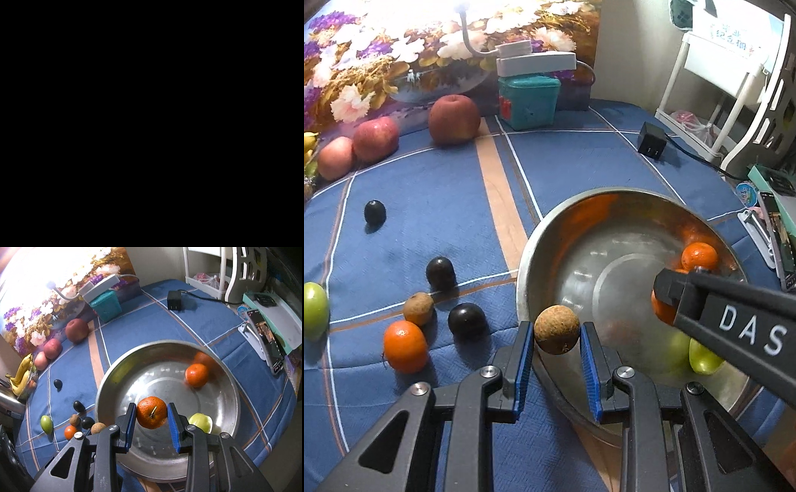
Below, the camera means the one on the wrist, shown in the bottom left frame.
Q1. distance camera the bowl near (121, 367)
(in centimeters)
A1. 20.3 cm

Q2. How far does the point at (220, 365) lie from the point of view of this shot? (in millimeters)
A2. 161 mm

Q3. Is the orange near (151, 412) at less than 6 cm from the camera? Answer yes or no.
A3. no

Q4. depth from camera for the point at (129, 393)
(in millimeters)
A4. 208 mm

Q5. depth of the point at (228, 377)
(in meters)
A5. 0.151 m

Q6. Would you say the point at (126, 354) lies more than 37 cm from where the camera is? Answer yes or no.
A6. no

